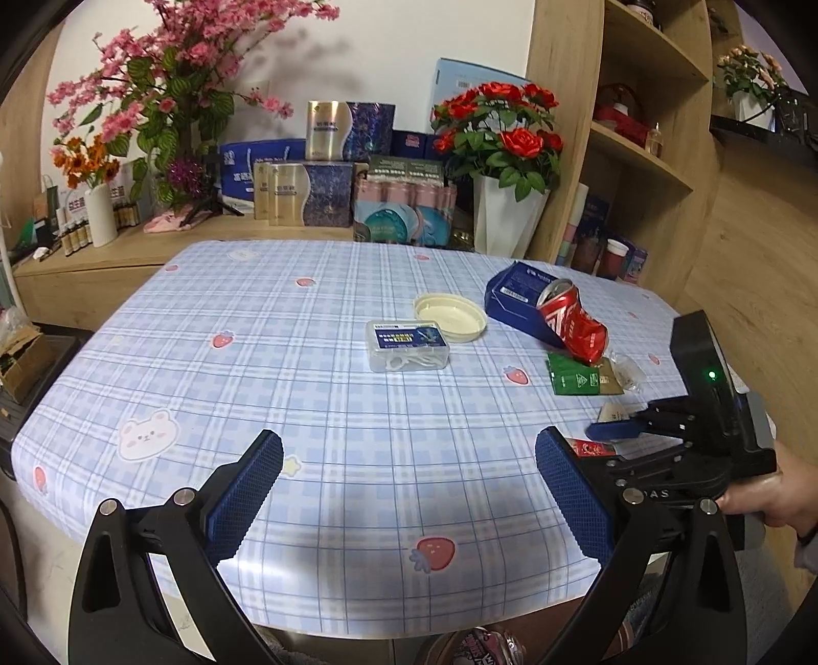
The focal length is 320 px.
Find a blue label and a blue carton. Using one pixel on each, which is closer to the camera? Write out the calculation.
Blue label: at (424, 335), depth ~ 31.5 cm
Blue carton: at (512, 292), depth ~ 39.9 cm
Comparison: 31.5 < 39.9
Answer: blue label
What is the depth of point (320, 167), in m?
0.651
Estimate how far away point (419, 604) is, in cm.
14.1
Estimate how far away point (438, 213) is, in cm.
58.7
